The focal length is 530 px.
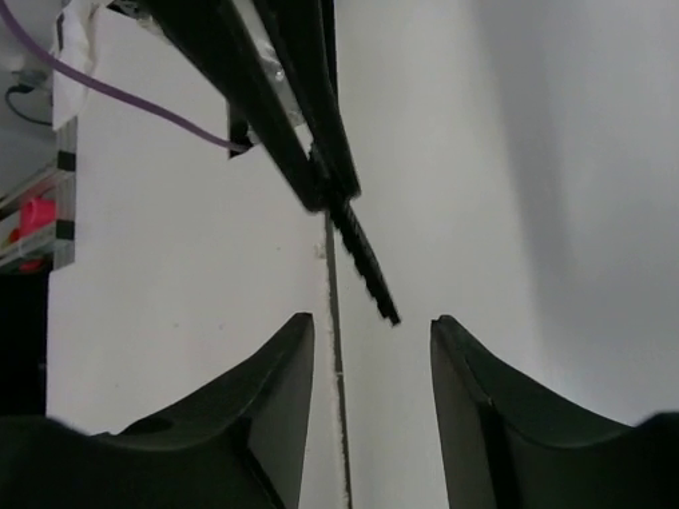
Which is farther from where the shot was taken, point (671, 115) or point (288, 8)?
point (671, 115)

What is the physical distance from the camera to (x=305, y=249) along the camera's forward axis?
1.538 feet

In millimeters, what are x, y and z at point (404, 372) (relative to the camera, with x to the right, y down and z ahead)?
(49, 88, 393)

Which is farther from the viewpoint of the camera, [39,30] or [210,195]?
[39,30]

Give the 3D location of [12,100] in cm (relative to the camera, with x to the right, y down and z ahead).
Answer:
(-74.0, -35.0, 124.1)

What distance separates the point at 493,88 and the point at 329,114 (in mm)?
263

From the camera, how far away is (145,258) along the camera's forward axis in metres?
0.662

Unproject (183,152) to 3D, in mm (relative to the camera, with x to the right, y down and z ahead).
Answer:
(-179, -117, 620)

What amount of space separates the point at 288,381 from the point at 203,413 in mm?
23

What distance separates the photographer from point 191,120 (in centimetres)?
61.4

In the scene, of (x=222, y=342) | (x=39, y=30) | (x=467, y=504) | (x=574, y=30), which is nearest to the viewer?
(x=467, y=504)

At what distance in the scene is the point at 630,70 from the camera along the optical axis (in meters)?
0.297

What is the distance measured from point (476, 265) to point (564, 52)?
0.150 meters

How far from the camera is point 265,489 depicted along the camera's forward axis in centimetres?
8.5

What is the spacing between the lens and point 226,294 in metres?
0.542

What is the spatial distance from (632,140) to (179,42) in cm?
27.3

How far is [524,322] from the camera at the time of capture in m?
0.331

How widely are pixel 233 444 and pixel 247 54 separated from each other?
0.088 metres

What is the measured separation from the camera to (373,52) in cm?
43.8

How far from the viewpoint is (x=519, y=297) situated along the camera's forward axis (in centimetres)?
33.5

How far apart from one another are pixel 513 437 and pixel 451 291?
12.24 inches

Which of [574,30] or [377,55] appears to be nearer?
[574,30]

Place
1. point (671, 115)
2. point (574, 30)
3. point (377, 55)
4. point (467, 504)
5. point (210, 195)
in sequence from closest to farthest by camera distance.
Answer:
point (467, 504)
point (671, 115)
point (574, 30)
point (377, 55)
point (210, 195)
